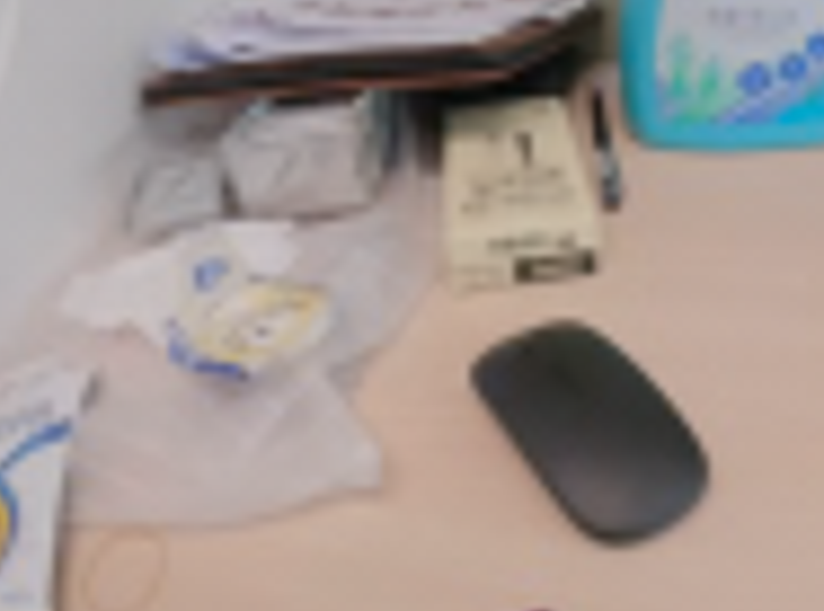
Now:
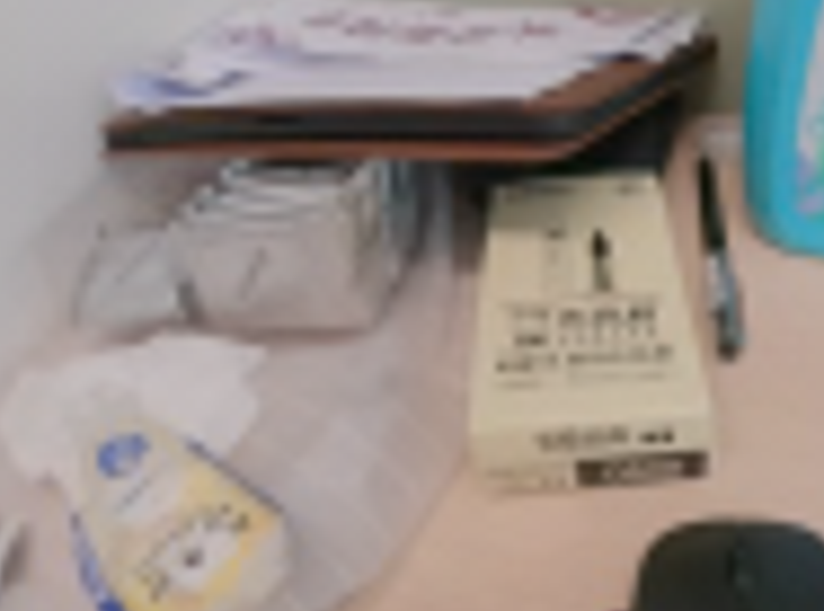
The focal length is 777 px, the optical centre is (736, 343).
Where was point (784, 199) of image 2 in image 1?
[650, 109]
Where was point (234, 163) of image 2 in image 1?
[258, 102]
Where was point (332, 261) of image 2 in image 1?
[342, 158]
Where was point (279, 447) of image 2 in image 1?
[313, 271]
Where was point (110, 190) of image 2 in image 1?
[143, 140]
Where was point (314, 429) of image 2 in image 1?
[339, 258]
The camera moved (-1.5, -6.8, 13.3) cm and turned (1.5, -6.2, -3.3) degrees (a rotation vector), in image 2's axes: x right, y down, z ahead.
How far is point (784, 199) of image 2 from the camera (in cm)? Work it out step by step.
Same point in image 1: (650, 109)
Lens distortion: too large to triangulate
Depth by eye ≈ 31.7 cm
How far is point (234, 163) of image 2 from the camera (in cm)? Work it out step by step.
Same point in image 1: (258, 102)
Lens distortion: too large to triangulate
Depth by eye ≈ 27.4 cm
